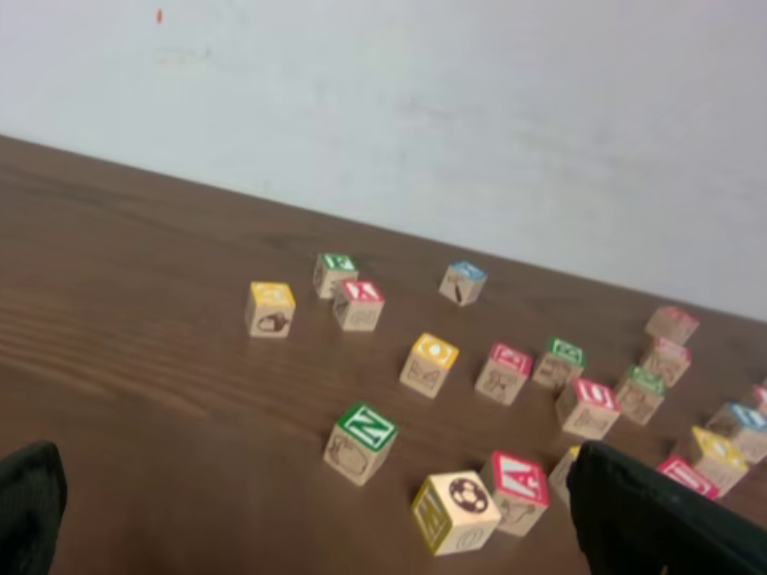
Would the camera flash's light be weaker by the time it reached the pale wooden cube located at 456,511 than at the red-faced cube located at 508,364?
no

Is the red-faced cube located at 508,364 less or more of a hazard to an arm working on the left side of the view than to one on the right?
less

Suppose the photo is turned upside down. Does the red-faced cube located at 508,364 end up nearer the top than the pale wooden cube located at 456,511?
no

